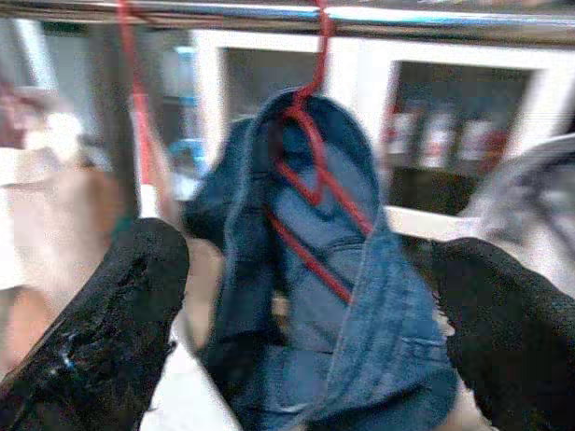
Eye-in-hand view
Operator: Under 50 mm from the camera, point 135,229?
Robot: no
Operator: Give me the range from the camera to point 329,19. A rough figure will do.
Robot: 23 cm
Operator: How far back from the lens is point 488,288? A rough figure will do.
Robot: 8 cm
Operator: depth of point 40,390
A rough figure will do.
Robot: 6 cm
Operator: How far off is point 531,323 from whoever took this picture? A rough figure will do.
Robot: 7 cm
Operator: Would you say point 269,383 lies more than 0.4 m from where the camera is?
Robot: no
